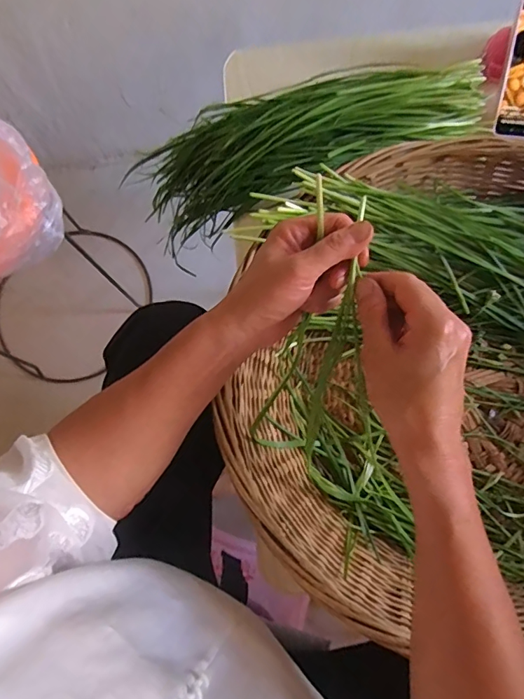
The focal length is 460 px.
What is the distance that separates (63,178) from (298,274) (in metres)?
0.88

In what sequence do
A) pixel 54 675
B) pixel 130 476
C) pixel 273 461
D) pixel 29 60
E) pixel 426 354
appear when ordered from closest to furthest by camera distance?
1. pixel 54 675
2. pixel 426 354
3. pixel 130 476
4. pixel 273 461
5. pixel 29 60

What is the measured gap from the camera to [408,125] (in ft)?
1.77

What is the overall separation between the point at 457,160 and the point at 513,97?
0.532ft

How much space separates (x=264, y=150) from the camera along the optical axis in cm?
53.9

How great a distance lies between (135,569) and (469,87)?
0.63m

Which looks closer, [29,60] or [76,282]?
[29,60]

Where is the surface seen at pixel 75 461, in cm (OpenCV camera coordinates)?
(-14.6, 8.7, 35.9)

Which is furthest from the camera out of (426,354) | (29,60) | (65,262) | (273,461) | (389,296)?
(65,262)

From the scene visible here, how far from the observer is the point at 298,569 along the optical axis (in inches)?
15.07

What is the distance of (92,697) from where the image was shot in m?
0.25

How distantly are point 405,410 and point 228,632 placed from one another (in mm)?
236

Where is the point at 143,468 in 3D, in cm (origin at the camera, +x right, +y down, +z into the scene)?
(-9.7, 9.8, 37.9)

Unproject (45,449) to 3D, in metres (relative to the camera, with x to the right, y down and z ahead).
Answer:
(-0.170, 0.078, 0.361)

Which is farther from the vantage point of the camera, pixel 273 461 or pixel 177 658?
pixel 273 461

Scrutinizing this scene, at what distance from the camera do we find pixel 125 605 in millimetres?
321

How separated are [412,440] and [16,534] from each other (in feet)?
0.86

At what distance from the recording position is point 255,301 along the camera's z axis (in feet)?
1.15

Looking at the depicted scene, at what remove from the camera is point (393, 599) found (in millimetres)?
408

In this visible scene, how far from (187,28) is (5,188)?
56.4cm

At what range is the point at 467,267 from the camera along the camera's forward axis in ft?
1.55

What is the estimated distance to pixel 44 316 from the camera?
102.6cm
